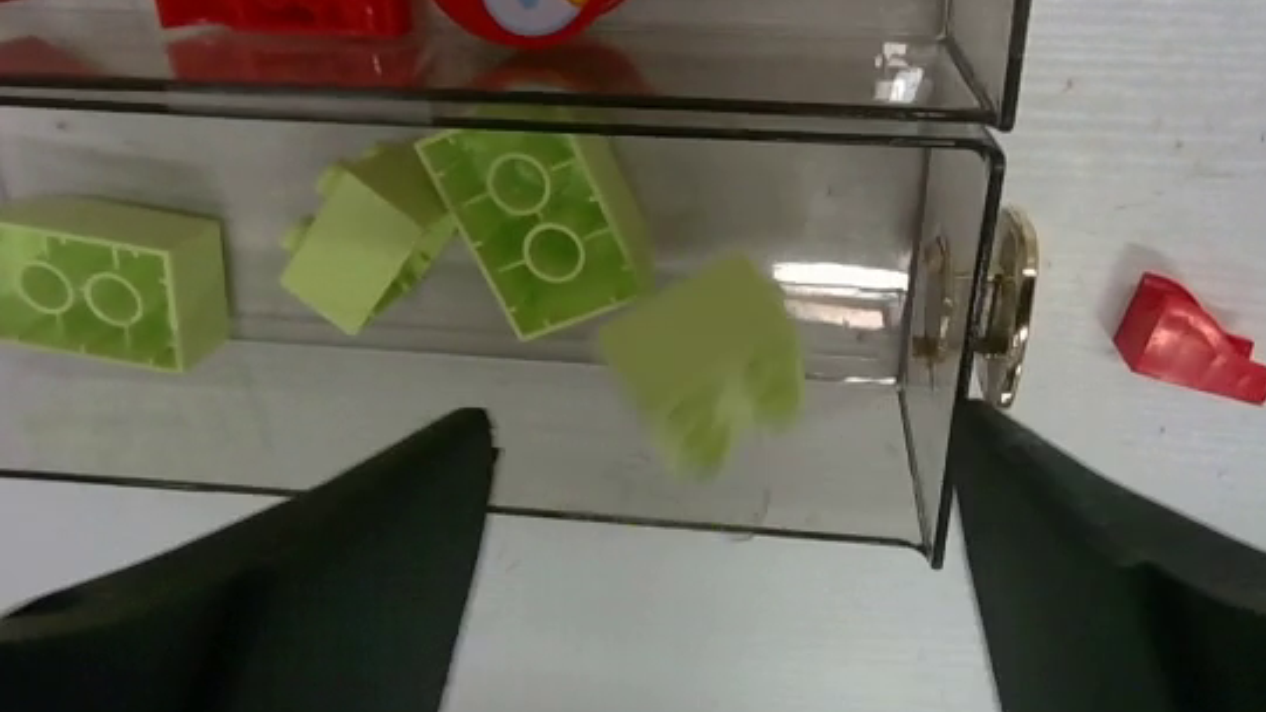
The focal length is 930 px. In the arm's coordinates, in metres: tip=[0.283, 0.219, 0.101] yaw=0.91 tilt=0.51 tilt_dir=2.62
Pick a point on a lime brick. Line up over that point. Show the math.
Lime brick: at (106, 279)
Going straight down, the gripper lands at: (748, 305)
Error right in the image ≈ -0.146 m
Error up in the image ≈ 0.004 m
Image right, in the arm's axes = (cos(yaw), sin(yaw)) = (cos(0.91), sin(0.91)) = (0.614, 0.790)
Image up, in the arm's axes = (-sin(yaw), cos(yaw)) = (-0.790, 0.614)
Move = error right * image right + error up * image up = -0.146 * (0.614, 0.790) + 0.004 * (-0.790, 0.614) = (-0.093, -0.113) m
Goal = tip + move = (0.283, 0.219) + (-0.093, -0.113) = (0.190, 0.106) m
Distance to move = sqrt((-0.093)^2 + (-0.113)^2) = 0.146 m
Lined up before the move (within 0.02 m)? 0.146 >= 0.02, so no
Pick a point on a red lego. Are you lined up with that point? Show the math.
Red lego: at (1166, 338)
Going straight down, the gripper lands at: (748, 305)
Error right in the image ≈ 0.091 m
Error up in the image ≈ -0.010 m
Image right, in the arm's axes = (cos(yaw), sin(yaw)) = (cos(0.91), sin(0.91)) = (0.614, 0.790)
Image up, in the arm's axes = (-sin(yaw), cos(yaw)) = (-0.790, 0.614)
Move = error right * image right + error up * image up = 0.091 * (0.614, 0.790) + (-0.010) * (-0.790, 0.614) = (0.064, 0.066) m
Goal = tip + move = (0.283, 0.219) + (0.064, 0.066) = (0.347, 0.285) m
Distance to move = sqrt(0.064^2 + 0.066^2) = 0.092 m
Lined up (within 0.02 m)? 0.092 >= 0.02, so no
